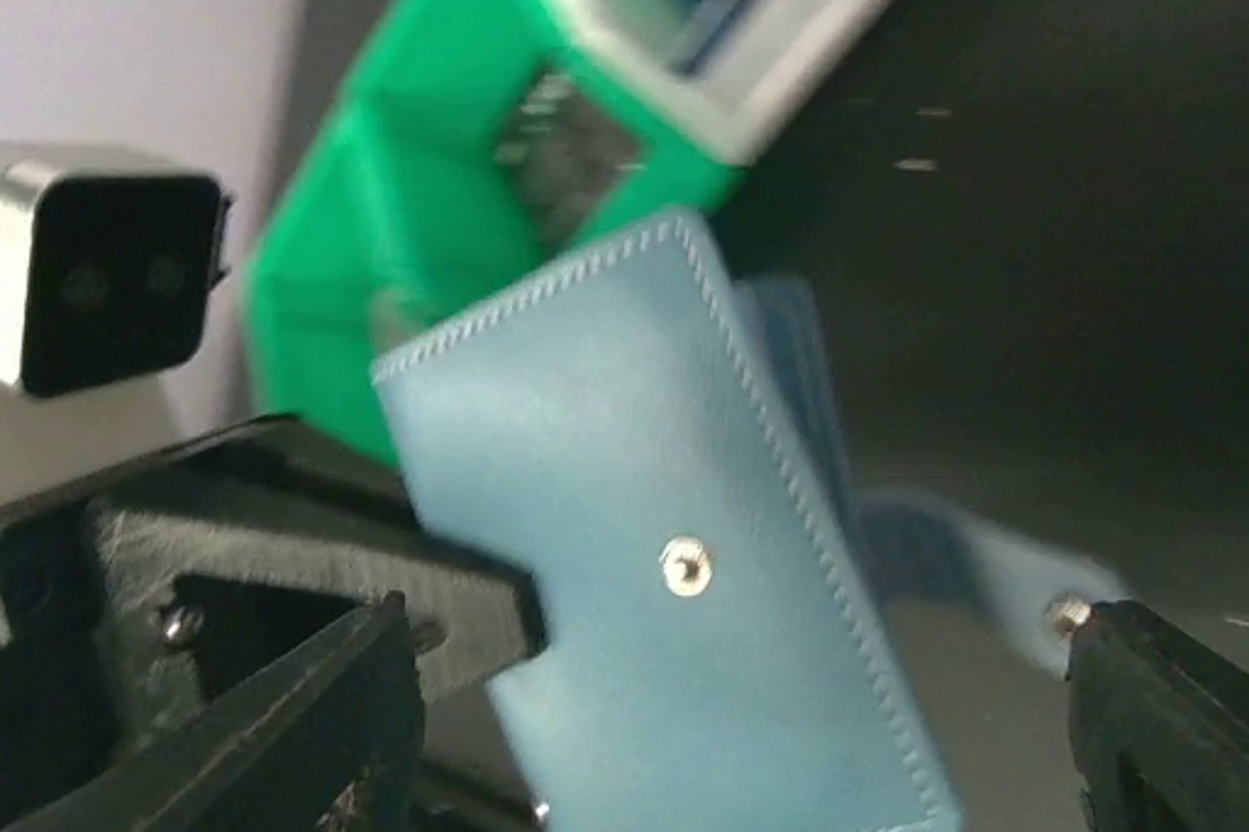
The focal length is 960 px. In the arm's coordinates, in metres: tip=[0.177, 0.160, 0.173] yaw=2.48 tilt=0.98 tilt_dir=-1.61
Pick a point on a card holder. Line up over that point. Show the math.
Card holder: at (713, 716)
Going straight down, the gripper lands at: (1231, 624)
Gap right in the image ≈ -0.049 m
Gap up in the image ≈ -0.012 m
Image right, in the arm's axes = (cos(yaw), sin(yaw)) = (cos(2.48), sin(2.48)) = (-0.789, 0.614)
Image up, in the arm's axes = (-sin(yaw), cos(yaw)) = (-0.614, -0.789)
Move = gap right × image right + gap up × image up = -0.049 × (-0.789, 0.614) + (-0.012) × (-0.614, -0.789) = (0.046, -0.021) m
New position = tip + move = (0.177, 0.160) + (0.046, -0.021) = (0.223, 0.139) m
Length of the move = √(0.046² + (-0.021)²) = 0.051 m
Lined up already (within 0.02 m)? 0.051 ≥ 0.02, so no
